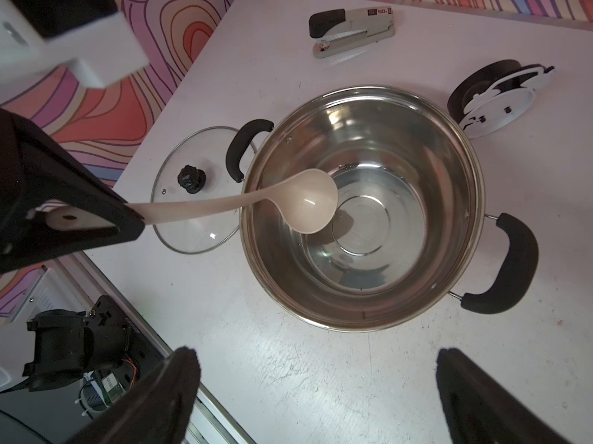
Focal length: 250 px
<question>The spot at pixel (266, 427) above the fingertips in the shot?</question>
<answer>no</answer>
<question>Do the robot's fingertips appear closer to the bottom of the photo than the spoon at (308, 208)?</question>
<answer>yes</answer>
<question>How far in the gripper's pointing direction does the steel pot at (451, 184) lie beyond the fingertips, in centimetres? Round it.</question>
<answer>approx. 21 centimeters</answer>
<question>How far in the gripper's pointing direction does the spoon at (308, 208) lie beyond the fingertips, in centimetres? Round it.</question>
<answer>approx. 25 centimeters</answer>
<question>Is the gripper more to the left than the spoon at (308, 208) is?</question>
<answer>no</answer>
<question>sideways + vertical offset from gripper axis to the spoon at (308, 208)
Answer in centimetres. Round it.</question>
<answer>left: 2 centimeters, down: 5 centimeters</answer>
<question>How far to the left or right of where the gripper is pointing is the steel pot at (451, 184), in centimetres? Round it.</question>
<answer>right: 14 centimeters</answer>
